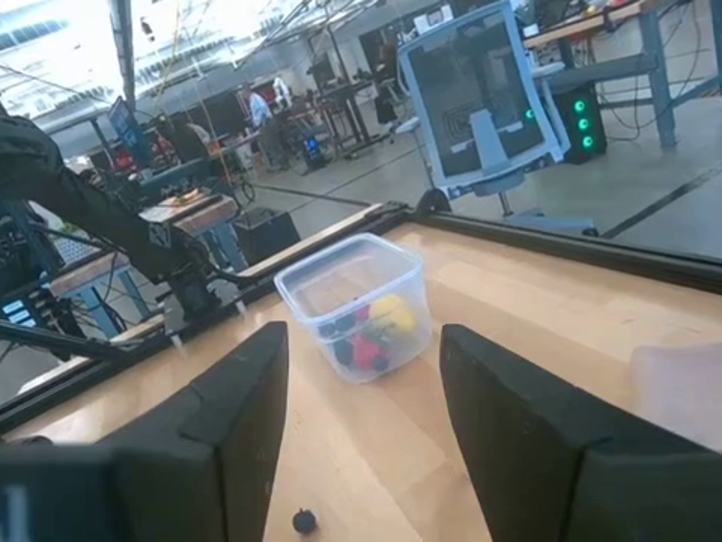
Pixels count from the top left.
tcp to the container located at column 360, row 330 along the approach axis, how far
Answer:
28.3cm
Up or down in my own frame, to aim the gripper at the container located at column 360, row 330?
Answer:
down
